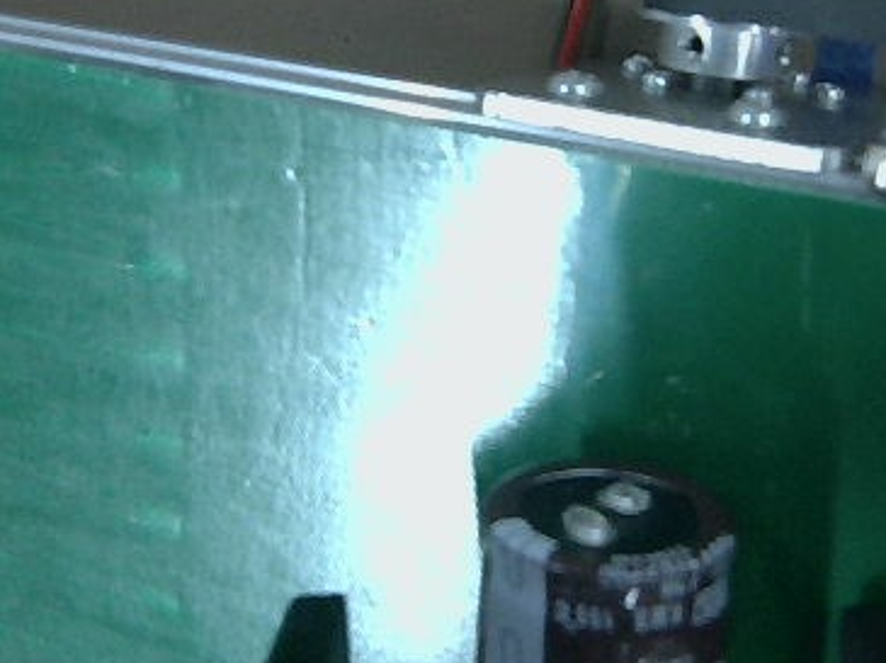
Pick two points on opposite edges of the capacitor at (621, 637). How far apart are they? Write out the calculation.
Physical size ≈ 2.9 cm
Endpoints: (482, 633), (724, 641)
Size in the image = √((724 - 482)² + (641 - 633)²) = 242 px
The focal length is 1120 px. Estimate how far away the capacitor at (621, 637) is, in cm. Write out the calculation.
Depth = focal length · physical size / size in the image = 1120 · 2.9 / 242 = 13.4 cm
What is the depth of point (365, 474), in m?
0.167
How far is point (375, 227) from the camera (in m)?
0.158
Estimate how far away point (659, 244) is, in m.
0.141
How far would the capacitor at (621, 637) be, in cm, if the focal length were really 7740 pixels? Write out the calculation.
Depth = focal length · physical size / size in the image = 7740 · 2.9 / 242 = 92.8 cm
